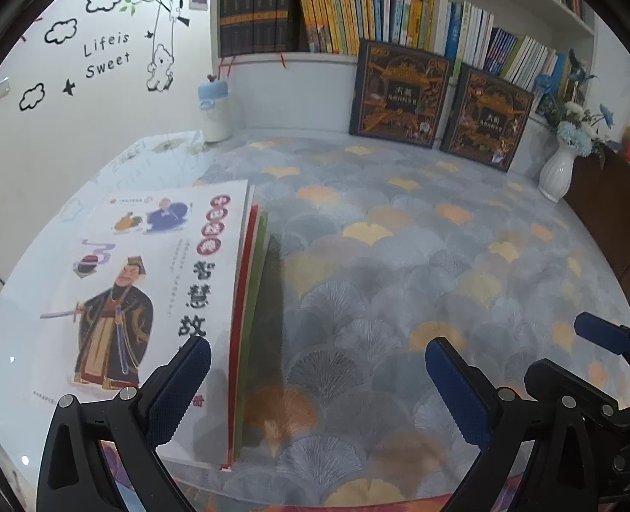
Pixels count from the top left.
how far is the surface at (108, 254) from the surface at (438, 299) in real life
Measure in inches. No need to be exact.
12in

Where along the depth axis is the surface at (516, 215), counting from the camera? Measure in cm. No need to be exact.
35cm

